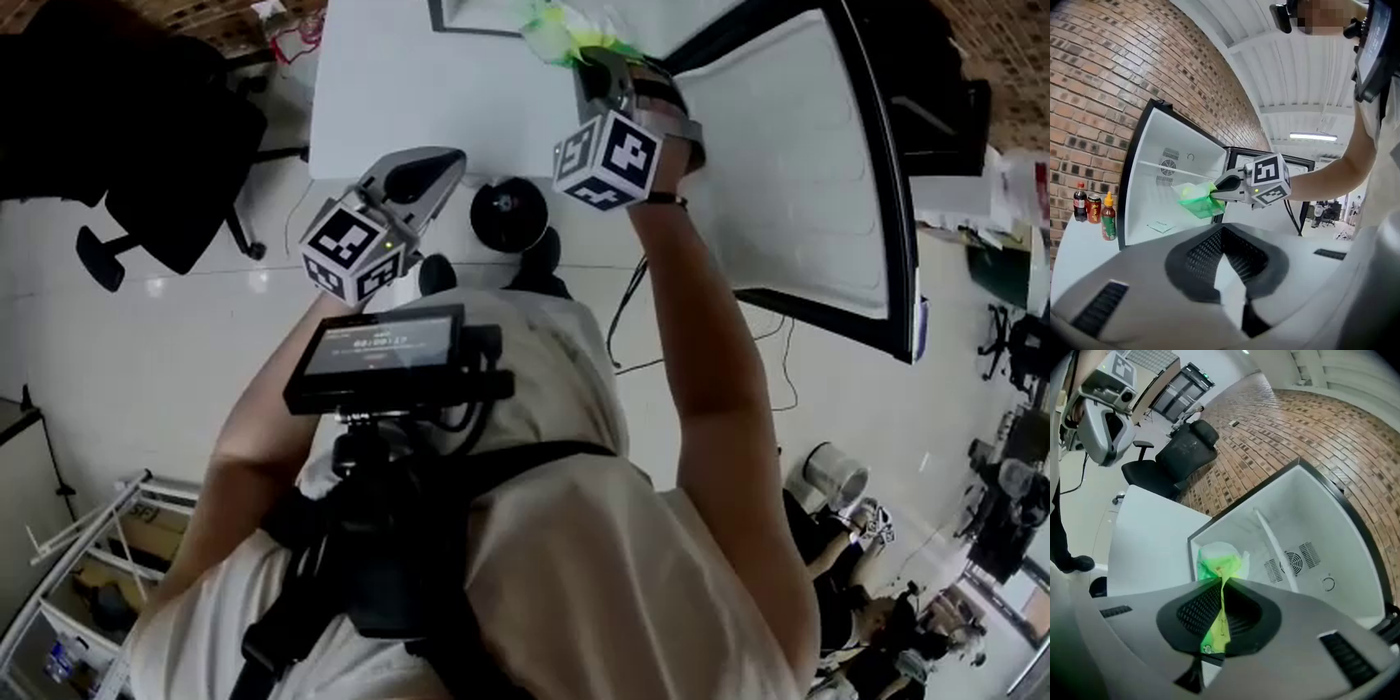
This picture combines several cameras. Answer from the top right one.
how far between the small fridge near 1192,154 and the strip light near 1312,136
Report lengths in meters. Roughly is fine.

2.74 m

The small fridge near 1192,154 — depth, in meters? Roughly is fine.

0.60 m

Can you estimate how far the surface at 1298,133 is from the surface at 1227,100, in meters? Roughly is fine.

2.06 m

